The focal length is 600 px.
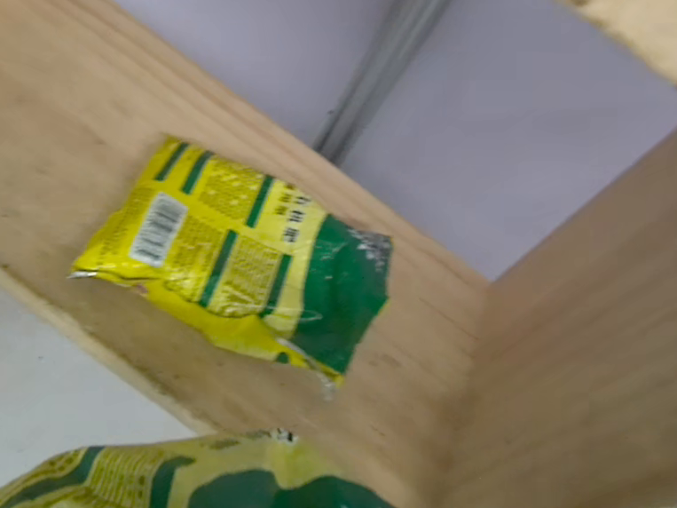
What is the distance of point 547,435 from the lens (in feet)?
0.845

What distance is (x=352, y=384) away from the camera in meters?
0.308

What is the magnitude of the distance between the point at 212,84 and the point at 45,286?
0.184m

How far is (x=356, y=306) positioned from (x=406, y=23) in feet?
1.365

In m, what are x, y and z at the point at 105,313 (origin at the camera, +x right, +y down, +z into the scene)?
(-0.107, 0.025, 0.257)

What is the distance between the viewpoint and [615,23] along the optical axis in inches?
4.82

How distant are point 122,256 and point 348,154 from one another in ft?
1.625

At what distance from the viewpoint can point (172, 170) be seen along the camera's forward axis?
286 mm

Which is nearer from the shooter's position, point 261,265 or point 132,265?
point 132,265

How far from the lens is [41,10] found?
342mm

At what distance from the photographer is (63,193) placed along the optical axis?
28.0 centimetres

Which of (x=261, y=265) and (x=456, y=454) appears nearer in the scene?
(x=261, y=265)

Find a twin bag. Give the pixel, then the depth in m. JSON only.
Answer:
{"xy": [237, 256], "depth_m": 0.271}

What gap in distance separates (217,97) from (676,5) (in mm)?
300

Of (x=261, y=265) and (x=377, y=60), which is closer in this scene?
(x=261, y=265)

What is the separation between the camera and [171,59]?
1.237 feet

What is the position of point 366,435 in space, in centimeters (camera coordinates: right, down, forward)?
(1.2, 8.3, 29.5)

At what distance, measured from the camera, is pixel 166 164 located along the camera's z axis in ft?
0.949
